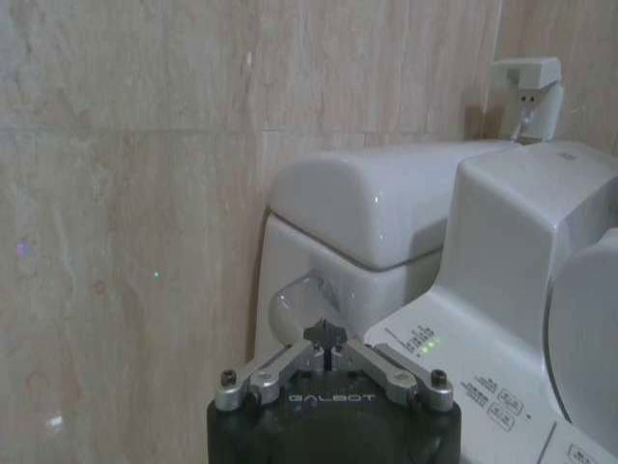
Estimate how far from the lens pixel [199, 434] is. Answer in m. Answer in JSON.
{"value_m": 0.362}
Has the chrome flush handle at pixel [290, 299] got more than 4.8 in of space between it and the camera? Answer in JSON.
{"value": true}
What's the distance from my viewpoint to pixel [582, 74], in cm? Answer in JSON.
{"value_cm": 65.6}
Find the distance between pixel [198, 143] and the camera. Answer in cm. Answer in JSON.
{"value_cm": 31.2}
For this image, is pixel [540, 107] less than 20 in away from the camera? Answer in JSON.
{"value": false}
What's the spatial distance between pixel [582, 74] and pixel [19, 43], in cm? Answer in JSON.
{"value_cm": 90.0}
